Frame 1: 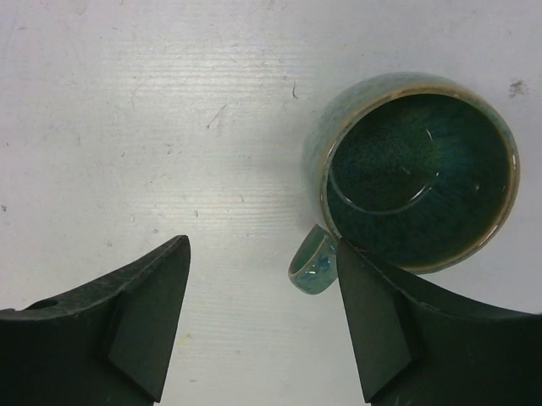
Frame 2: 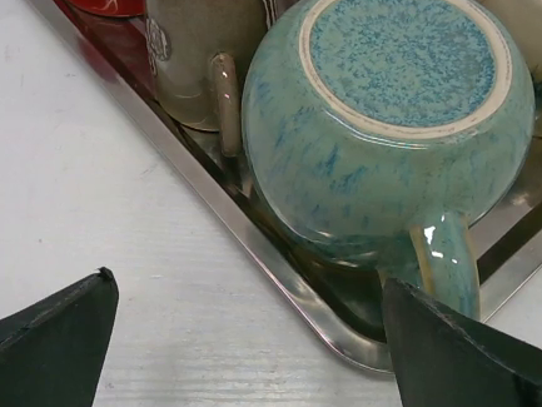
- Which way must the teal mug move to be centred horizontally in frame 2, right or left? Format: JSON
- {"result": "left"}
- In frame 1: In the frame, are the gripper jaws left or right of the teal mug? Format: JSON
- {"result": "left"}
